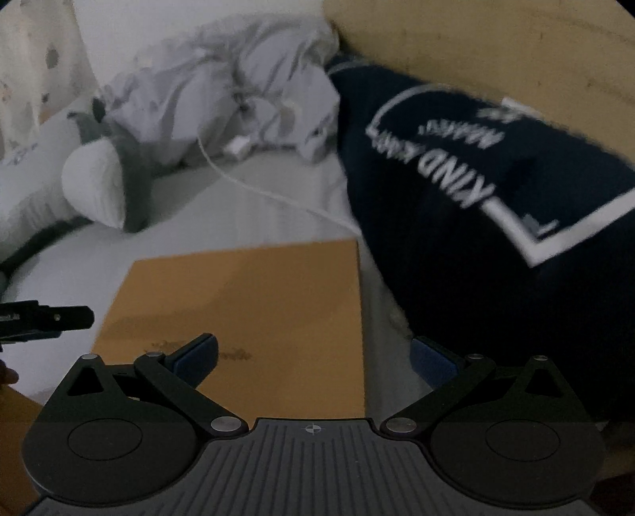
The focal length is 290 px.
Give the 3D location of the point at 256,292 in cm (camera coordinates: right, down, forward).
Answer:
(-5.1, 2.3, 25.4)

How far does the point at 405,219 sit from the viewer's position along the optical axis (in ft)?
0.95

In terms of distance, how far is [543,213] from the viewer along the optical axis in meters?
0.16

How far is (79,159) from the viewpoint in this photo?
41.6 cm

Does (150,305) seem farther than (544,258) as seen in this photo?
Yes

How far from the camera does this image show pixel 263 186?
0.51 metres

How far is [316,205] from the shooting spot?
438 millimetres

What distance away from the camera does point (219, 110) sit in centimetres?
61.5

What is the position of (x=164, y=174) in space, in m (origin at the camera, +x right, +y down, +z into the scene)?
(-0.381, -0.229, 0.660)

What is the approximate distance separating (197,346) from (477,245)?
0.19 meters

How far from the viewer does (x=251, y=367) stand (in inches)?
8.05

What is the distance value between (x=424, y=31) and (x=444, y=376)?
762 mm

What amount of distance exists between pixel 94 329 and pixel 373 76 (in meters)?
0.70

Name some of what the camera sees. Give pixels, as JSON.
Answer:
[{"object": "white cable", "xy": [262, 192]}]

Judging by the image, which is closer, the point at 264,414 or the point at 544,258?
the point at 544,258

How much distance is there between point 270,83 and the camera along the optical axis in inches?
27.00

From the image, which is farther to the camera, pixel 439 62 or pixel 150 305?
pixel 439 62

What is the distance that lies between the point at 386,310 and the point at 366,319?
0.94 inches
